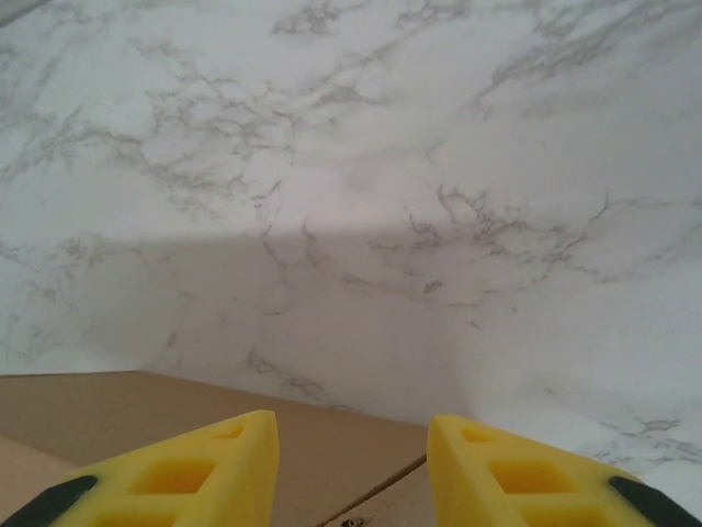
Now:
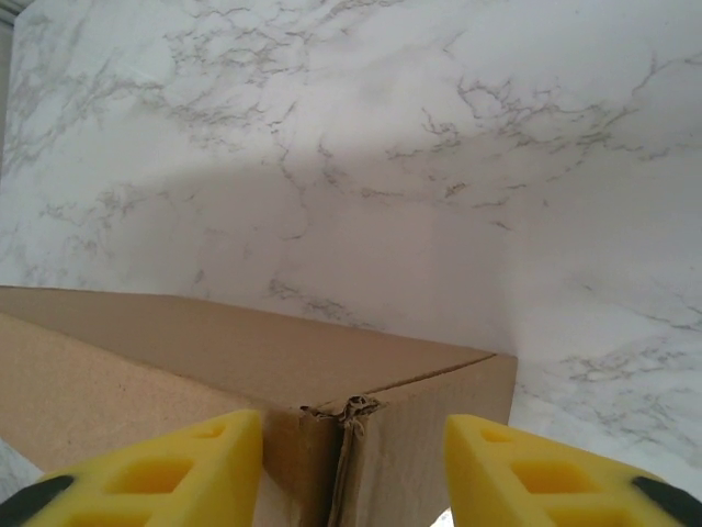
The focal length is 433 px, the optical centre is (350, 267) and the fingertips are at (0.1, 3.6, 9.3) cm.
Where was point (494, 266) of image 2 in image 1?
[466, 362]
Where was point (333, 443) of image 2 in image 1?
out of view
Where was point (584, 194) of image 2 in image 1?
[547, 306]
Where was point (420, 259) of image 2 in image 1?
[398, 348]
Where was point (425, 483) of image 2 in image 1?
out of view
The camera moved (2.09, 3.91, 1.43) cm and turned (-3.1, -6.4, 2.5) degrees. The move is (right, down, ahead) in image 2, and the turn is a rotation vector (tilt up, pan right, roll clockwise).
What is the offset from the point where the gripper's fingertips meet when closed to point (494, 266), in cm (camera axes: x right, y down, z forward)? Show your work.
Same point in image 1: (466, 362)
Lens distortion: small
Corrected for the turn = (466, 362) rotated by (3.1, 6.4, -2.5) degrees = (522, 334)
Shift in y = 334 - 266 = 68 px
Pixels from centre = 334 - 267 = 67 px
Depth = (focal length · move down - pixels from centre · move ahead) / shift = (433 · 3.91 - 67 · 1.43) / 68 = (1693.03 - 95.81) / 68 = 1597.22 / 68 = 23.5 cm
Right of the camera = (x - centre x) · depth / focal length = (494 - 350) · 23.5 / 433 = 7.8 cm
Down from the camera = (y - centre y) · depth / focal length = (266 - 267) · 23.5 / 433 = -0.1 cm
Offset = (right, down, depth) - fingertips = (7.8, -0.1, 23.5) - (0.1, 3.6, 9.3) = (7.7, -3.7, 14.2) cm
Would closing now pinch that exact spot? no
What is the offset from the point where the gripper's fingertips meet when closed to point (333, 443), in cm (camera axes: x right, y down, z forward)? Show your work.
Same point in image 1: out of view, so can't triangulate
Estimated depth ≈ 9.3 cm
Right of the camera = (x - centre x) · depth / focal length = (333 - 350) · 9.3 / 433 = -0.4 cm
Down from the camera = (y - centre y) · depth / focal length = (443 - 267) · 9.3 / 433 = 3.8 cm
Offset = (right, down, depth) - fingertips = (-0.4, 3.8, 9.3) - (0.1, 3.6, 9.3) = (-0.5, 0.2, 0.0) cm
Would closing now pinch that exact spot? yes
